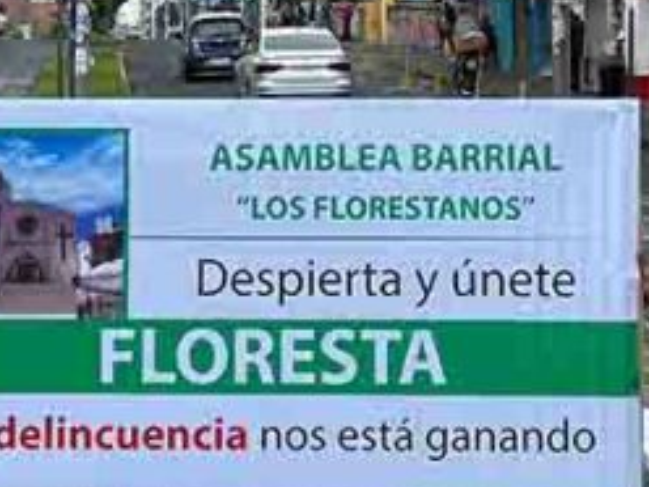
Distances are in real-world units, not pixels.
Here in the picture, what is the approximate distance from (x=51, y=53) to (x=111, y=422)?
52.5m

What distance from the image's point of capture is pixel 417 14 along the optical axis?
234 feet

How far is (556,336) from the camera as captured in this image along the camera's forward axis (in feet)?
22.8

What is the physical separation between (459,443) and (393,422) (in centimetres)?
21

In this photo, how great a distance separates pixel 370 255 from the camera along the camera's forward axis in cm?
685

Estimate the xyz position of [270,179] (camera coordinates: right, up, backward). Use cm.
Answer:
(-16, 20, -686)

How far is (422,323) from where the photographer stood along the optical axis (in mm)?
6890

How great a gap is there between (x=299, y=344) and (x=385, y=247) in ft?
1.31

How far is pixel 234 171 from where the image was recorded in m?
6.87

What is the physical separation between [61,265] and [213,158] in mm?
566

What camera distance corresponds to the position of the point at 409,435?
22.7 feet

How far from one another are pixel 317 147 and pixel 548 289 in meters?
0.83

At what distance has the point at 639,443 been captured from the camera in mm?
7047

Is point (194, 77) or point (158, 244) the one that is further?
point (194, 77)

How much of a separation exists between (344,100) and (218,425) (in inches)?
41.9

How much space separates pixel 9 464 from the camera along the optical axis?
6937 millimetres

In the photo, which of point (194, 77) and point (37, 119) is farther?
point (194, 77)

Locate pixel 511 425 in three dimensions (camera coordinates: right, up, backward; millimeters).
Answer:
(575, -559, -6959)

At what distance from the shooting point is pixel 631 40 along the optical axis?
46.3m

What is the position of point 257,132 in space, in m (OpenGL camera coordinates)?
(-0.20, 0.34, -6.87)

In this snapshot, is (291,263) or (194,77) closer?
(291,263)
